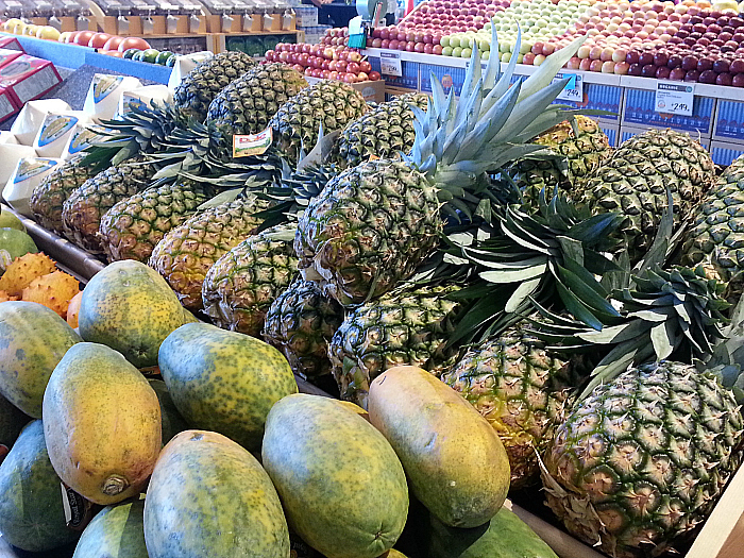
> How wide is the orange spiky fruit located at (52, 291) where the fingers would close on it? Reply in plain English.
For the orange spiky fruit located at (52, 291), the width is 58 mm.
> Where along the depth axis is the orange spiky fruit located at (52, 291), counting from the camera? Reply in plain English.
The camera is separated from the orange spiky fruit located at (52, 291) by 1382 mm.
